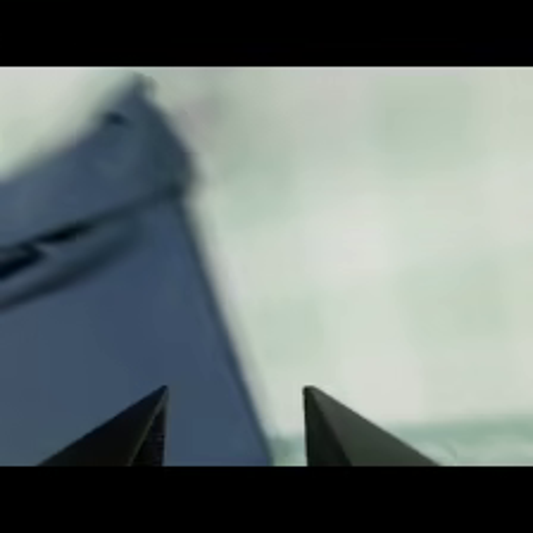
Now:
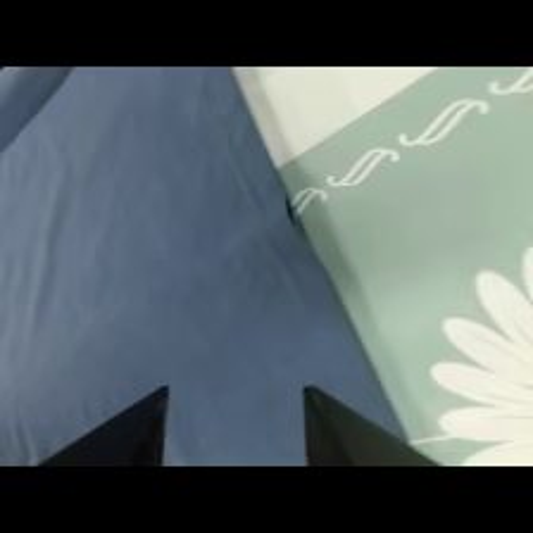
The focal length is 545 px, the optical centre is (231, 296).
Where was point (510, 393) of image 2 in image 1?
out of view
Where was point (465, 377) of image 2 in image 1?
out of view
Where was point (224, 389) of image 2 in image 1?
out of view
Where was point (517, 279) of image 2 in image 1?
out of view
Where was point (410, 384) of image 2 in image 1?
out of view
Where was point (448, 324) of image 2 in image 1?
out of view
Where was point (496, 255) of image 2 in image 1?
out of view
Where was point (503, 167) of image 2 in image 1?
out of view
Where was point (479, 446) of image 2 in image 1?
out of view
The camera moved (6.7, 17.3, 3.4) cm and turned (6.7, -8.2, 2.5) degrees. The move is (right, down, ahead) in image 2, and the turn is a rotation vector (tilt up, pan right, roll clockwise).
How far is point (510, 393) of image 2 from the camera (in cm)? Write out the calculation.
Match in image 1: out of view, so can't triangulate
Depth by eye ~ 21.3 cm
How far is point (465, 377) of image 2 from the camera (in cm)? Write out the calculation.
Match in image 1: out of view, so can't triangulate
Depth by eye ~ 22.3 cm
